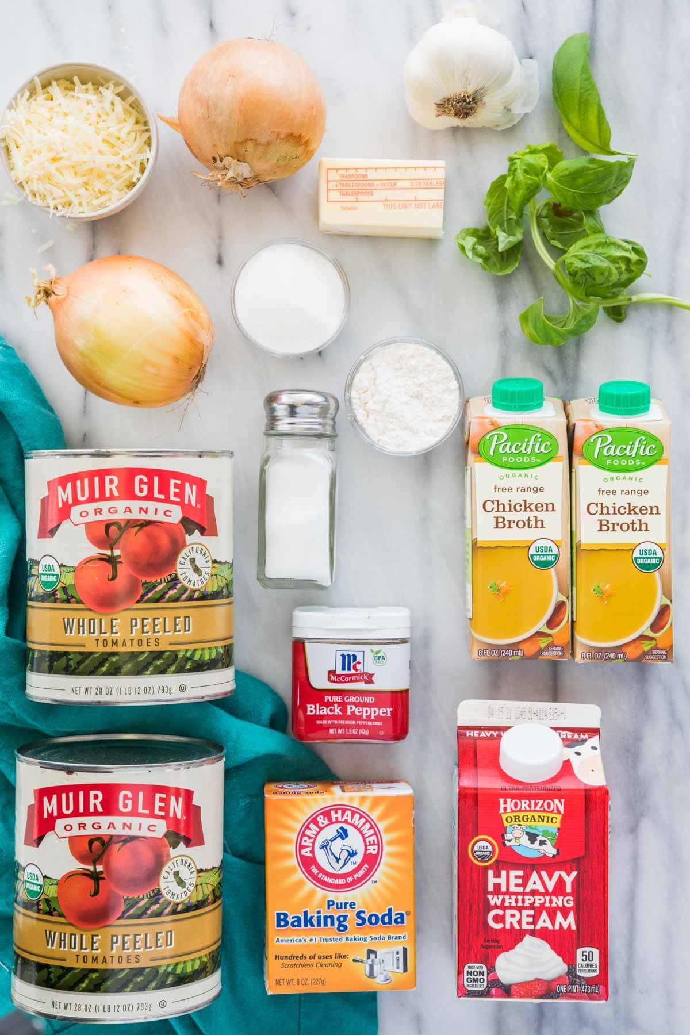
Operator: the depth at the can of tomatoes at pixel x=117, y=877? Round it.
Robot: about 0.63 m
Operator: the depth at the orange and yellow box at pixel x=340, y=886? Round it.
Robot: about 0.68 m
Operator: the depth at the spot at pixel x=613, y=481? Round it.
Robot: about 0.70 m
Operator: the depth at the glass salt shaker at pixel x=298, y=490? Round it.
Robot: about 0.70 m
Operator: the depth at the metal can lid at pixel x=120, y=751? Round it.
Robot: about 0.67 m
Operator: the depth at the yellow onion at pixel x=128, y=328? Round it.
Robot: about 0.68 m
